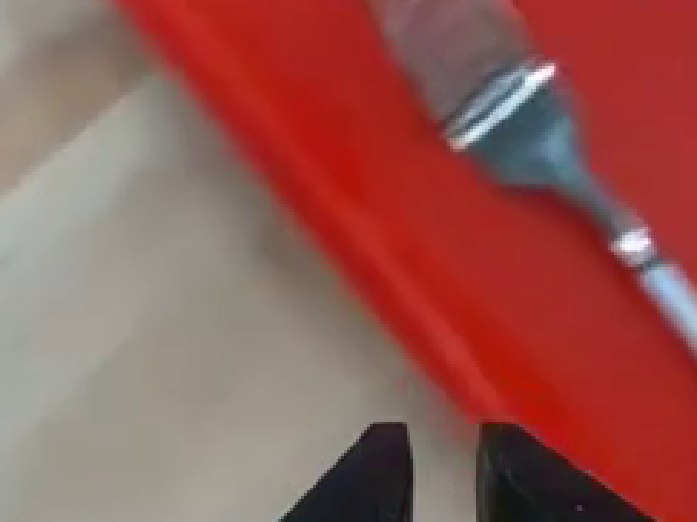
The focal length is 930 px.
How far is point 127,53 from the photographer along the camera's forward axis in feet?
0.701

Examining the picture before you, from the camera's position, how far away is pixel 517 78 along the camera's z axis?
21.0cm

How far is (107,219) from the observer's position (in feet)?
0.692

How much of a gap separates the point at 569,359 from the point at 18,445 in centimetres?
12.6

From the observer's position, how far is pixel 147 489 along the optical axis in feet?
0.681

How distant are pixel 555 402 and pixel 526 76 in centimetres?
7.4

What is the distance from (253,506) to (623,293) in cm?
9.7

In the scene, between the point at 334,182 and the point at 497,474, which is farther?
the point at 334,182

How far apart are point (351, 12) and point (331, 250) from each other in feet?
0.193

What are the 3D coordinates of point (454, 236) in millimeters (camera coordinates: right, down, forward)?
(24, -5, 212)

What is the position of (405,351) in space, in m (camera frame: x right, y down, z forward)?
(0.012, 0.019, 0.193)

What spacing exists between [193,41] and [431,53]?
0.055 meters

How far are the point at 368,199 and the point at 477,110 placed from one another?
32 millimetres

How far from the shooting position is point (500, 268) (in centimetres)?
21.2

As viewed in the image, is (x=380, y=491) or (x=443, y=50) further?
(x=443, y=50)

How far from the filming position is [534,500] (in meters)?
0.082

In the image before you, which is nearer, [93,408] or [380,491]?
[380,491]

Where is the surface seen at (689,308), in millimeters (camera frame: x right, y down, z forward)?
(77, 11, 207)

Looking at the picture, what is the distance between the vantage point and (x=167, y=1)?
0.194 meters

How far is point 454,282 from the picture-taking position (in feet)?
0.688

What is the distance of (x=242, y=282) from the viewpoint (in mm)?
211
